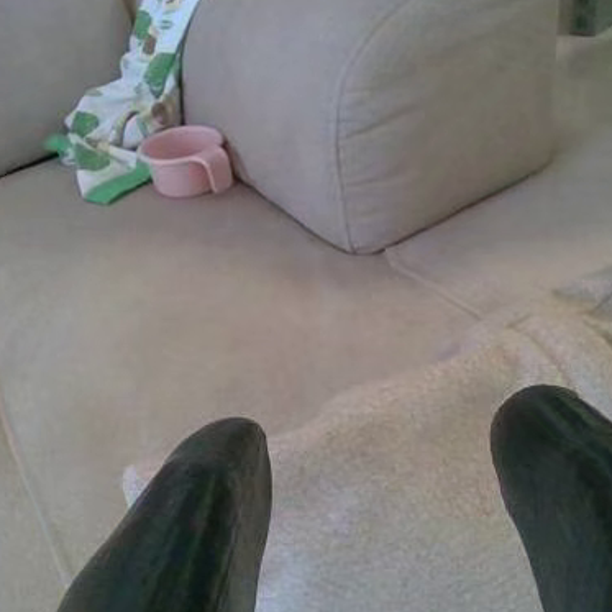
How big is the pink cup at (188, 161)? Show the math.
True size: about 6.7 cm
Edge pixels: (152, 167), (226, 155)
Apparent size = sqrt((226 - 152)^2 + (167 - 155)^2) = 75 px
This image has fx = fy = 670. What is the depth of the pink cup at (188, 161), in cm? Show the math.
Depth = focal length * true size / apparent size = 670 * 6.7 / 75 = 59.9 cm
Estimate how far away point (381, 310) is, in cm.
43.9
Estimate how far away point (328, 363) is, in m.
0.412
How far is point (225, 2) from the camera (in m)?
0.563
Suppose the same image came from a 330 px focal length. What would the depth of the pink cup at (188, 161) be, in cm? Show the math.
Depth = focal length * true size / apparent size = 330 * 6.7 / 75 = 29.5 cm
